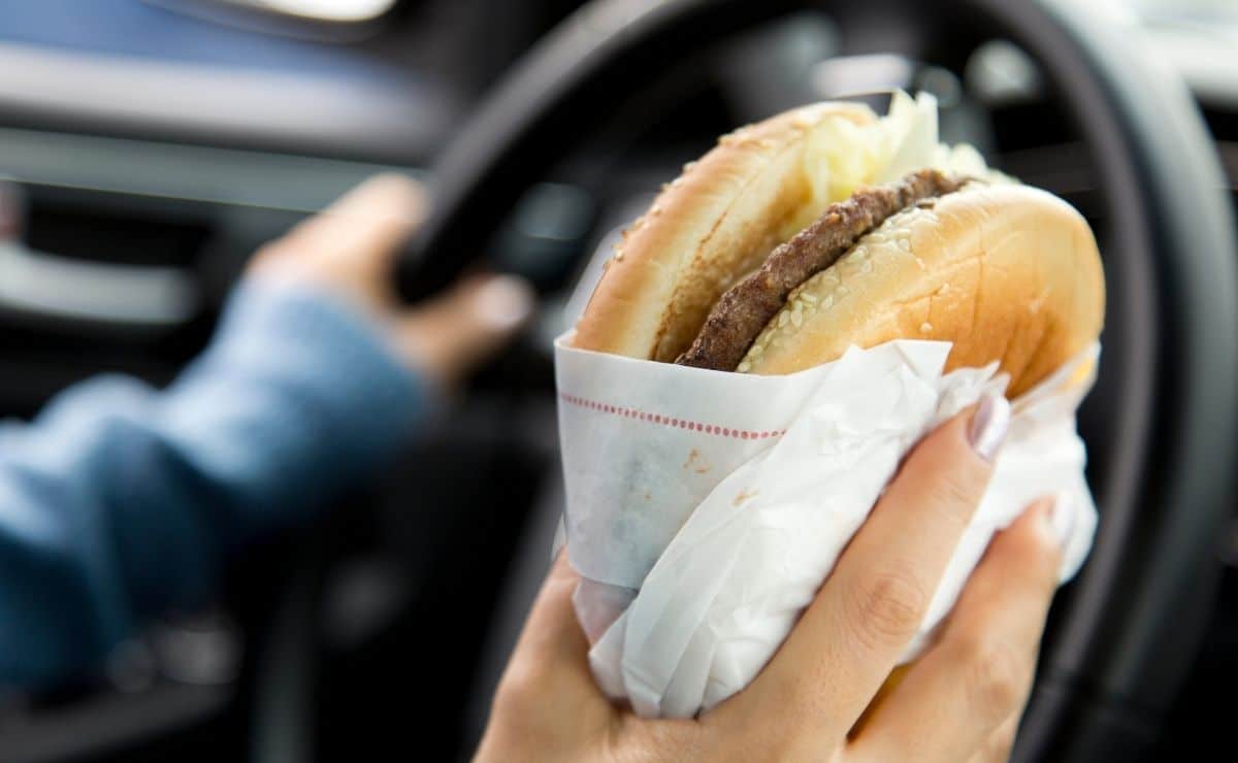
Prompt: What's the range from the camera to the beef patty at column 801, row 266? Report lengths in inches. A rough figure will do. Spell it out.
Response: fourteen inches

Prompt: Measure the straight-line distance from the beef patty at column 801, row 266 to the burger wrapper at column 767, row 497. Report lengths in inches. A rough figure will do. Spell it out.
Response: two inches

